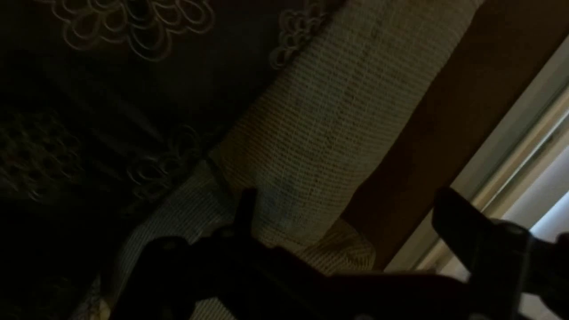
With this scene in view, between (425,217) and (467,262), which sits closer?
(467,262)

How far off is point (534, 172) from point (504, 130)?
3.60 inches

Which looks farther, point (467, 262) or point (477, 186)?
point (477, 186)

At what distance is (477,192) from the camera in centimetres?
64.3

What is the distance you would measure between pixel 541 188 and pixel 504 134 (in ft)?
0.372

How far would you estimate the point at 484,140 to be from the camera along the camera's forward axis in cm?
62.6

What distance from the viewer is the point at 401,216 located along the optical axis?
0.668m

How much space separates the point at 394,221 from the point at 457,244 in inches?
22.04

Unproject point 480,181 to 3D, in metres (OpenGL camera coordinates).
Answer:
(0.379, -0.038, -0.638)

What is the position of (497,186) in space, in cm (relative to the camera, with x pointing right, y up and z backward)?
(40.5, -4.9, -62.7)

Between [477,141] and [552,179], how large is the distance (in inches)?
5.27

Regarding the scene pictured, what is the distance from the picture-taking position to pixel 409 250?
0.653m

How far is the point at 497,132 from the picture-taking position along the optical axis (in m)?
0.610

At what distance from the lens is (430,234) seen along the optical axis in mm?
628

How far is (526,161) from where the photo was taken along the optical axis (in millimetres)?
601

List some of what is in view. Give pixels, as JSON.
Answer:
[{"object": "pillow", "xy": [111, 89]}]

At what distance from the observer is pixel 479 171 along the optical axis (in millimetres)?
634
